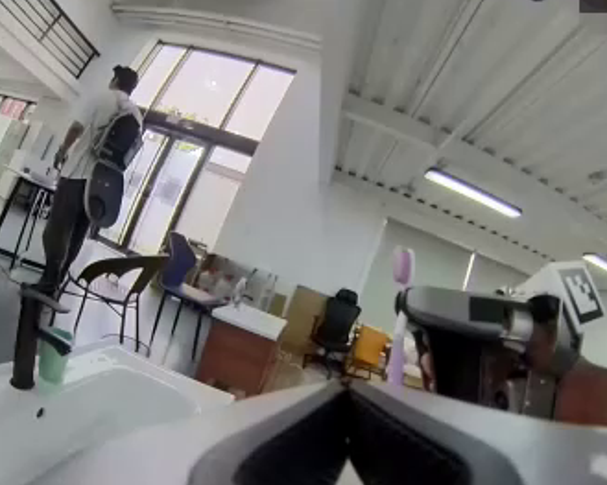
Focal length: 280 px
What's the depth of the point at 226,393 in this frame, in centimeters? about 72.4 centimeters
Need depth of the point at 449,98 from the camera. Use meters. about 2.030 meters
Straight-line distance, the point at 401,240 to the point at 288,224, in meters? about 1.859 meters
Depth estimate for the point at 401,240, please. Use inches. about 173.9 inches
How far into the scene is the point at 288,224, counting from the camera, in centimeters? about 439.5 centimeters
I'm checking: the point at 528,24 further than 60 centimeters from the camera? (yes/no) yes
